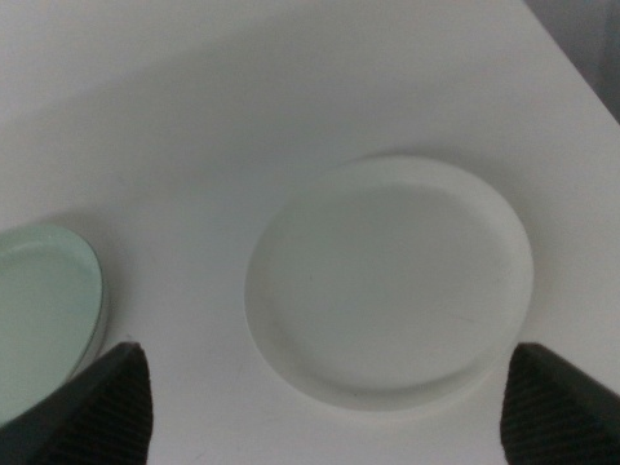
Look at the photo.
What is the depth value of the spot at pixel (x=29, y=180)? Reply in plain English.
The z-distance from the camera to the spot at pixel (x=29, y=180) is 554 mm.
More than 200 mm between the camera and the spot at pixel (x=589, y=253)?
yes
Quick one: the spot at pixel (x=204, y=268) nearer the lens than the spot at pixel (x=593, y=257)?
no
